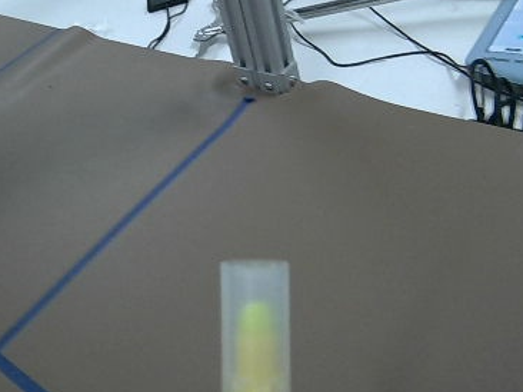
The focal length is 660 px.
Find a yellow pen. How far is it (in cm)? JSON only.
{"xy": [255, 285], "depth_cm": 16.8}
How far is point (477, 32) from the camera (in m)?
0.86
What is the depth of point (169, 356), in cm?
49.4
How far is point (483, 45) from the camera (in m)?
0.80
